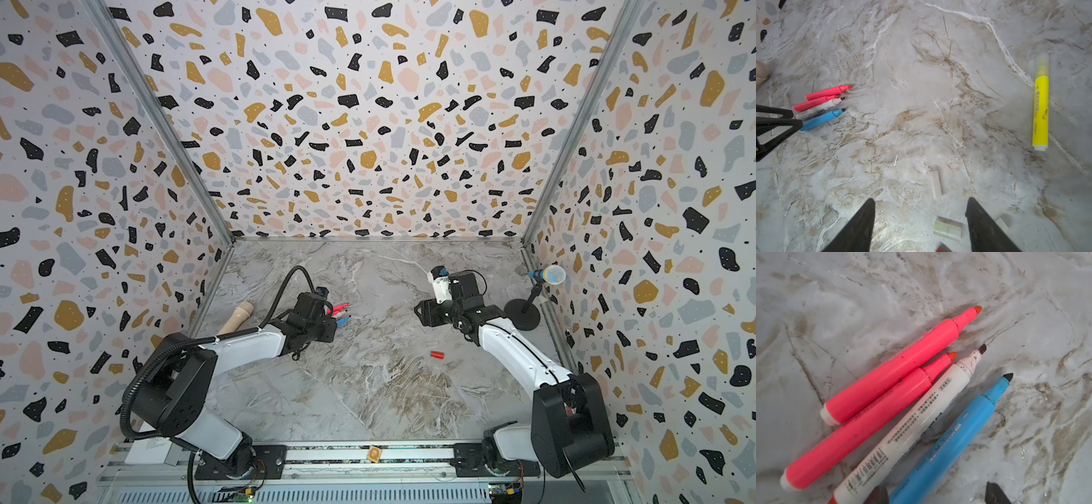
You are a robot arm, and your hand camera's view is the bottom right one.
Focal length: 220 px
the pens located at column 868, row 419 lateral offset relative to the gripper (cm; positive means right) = -4.2
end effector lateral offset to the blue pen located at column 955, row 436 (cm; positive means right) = 0.9
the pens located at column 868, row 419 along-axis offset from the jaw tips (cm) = 4.0
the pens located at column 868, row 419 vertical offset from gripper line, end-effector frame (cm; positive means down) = -0.8
